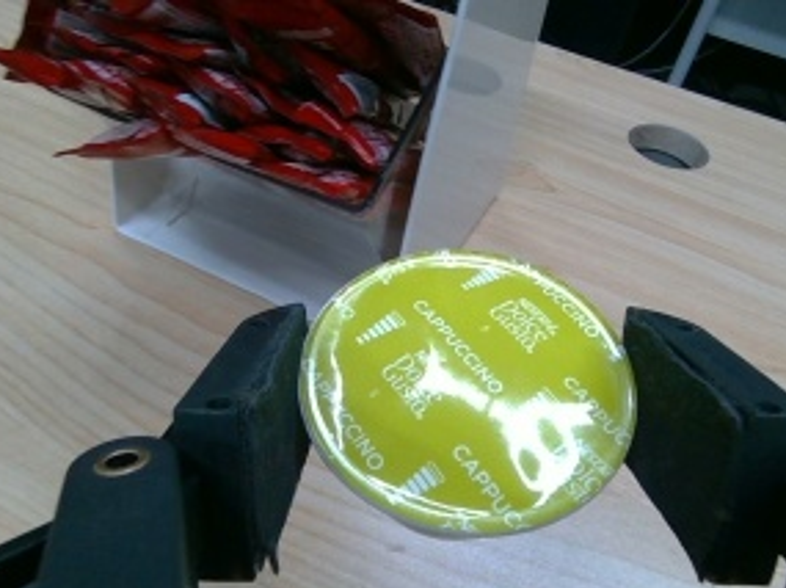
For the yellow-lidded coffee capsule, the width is 0.05 m.
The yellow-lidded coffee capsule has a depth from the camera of 0.08 m.
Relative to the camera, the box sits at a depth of 0.27 m.
